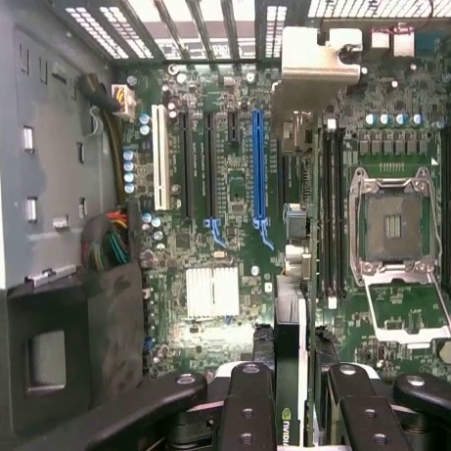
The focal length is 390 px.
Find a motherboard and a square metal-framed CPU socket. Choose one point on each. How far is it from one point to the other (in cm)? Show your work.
Motherboard: pixel (402, 192), depth ≈ 33.5 cm
Square metal-framed CPU socket: pixel (393, 225), depth ≈ 33.6 cm
Difference in the image plane ≈ 3.0 cm
Depth difference = 33.6 - 33.5 = 0.1 cm
Distance = sqrt(difference in the image plane^2 + depth difference^2) = sqrt(3.0^2 + 0.1^2) = 3.0 cm
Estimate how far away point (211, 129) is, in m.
0.326
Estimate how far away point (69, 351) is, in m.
0.209
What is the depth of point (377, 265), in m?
0.335
